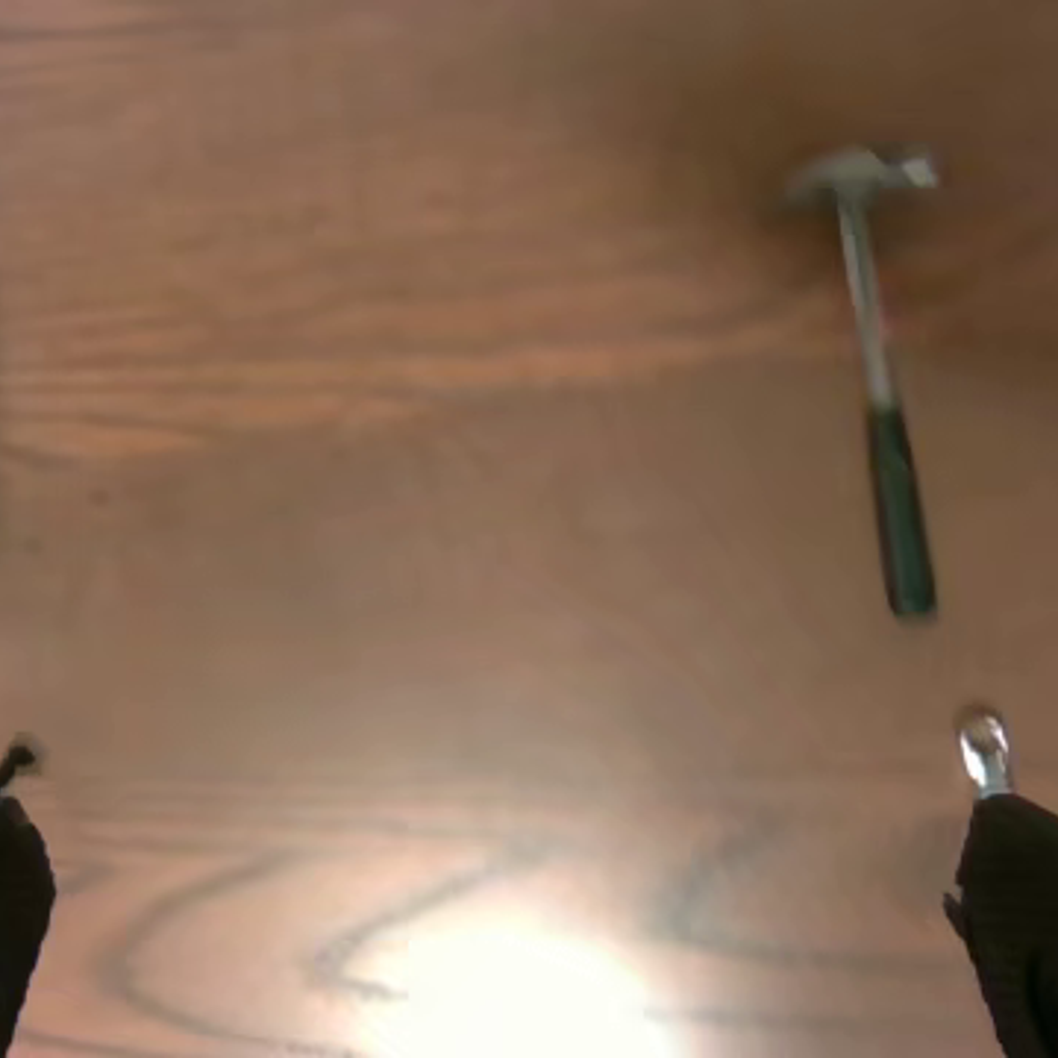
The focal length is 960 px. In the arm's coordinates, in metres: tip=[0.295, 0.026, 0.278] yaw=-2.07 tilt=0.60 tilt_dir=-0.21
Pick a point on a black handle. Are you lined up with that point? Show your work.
Black handle: pixel (897, 486)
Where the gripper would land if lowered straight down: (636, 719)
Offset right in the picture: about 0.099 m
Offset up in the picture: about 0.088 m
Picture right, in the arm's axes = (cos(yaw), sin(yaw)) = (cos(-2.07), sin(-2.07)) = (-0.479, -0.878)
Picture up, in the arm's axes = (-sin(yaw), cos(yaw)) = (0.878, -0.479)
Move = offset right * picture right + offset up * picture up = 0.099 * (-0.479, -0.878) + 0.088 * (0.878, -0.479) = (0.030, -0.129) m
Target = tip + move = (0.295, 0.026) + (0.030, -0.129) = (0.325, -0.103) m
Length of the move = sqrt(0.030^2 + (-0.129)^2) = 0.132 m
Lined up (within 0.02 m)? 0.132 >= 0.02, so no
